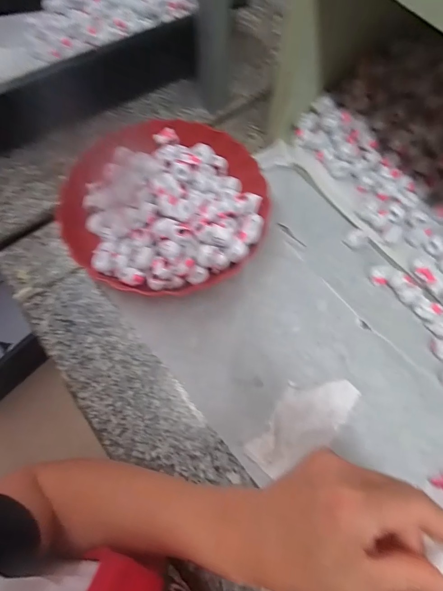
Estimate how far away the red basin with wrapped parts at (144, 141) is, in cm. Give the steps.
Endpoints: (56, 207), (270, 207)
Physical size ≈ 26.7 cm
Apparent size = 270 − 56 = 214 px
Focal length ≈ 340 px
Distance from the camera = focal length × physical size ÷ apparent size = 340 × 26.7 ÷ 214 = 42.4 cm
